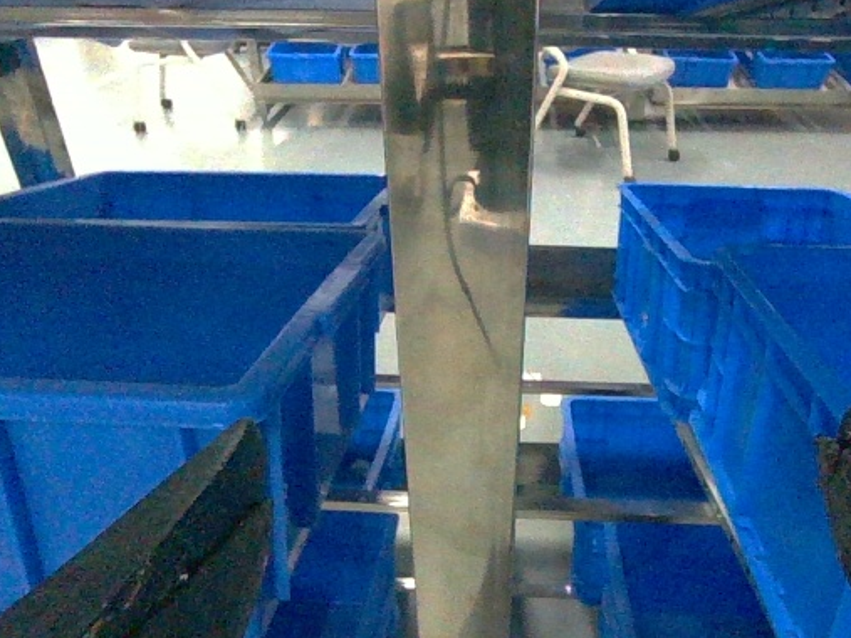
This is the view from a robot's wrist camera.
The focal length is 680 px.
(1) How big is the gap between the gripper tips and the deep blue crate at (804, 355), in cm? No need to be exact.
Solution: Approx. 35 cm.
